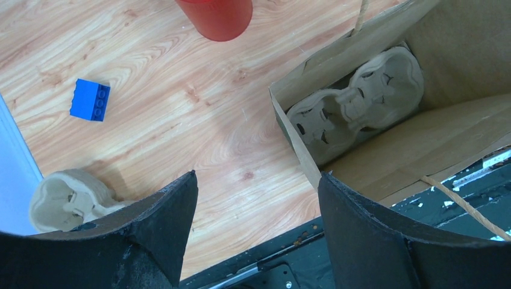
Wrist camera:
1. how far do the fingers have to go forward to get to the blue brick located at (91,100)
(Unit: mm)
Approx. 252 mm
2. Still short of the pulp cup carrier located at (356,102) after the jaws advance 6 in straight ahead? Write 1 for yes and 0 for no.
1
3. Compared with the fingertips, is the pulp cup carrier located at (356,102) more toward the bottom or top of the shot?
Top
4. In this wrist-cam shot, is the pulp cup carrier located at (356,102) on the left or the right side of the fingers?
Right
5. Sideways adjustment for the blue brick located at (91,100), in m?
0.283 m to the left
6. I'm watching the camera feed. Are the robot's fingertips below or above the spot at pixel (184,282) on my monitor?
Above
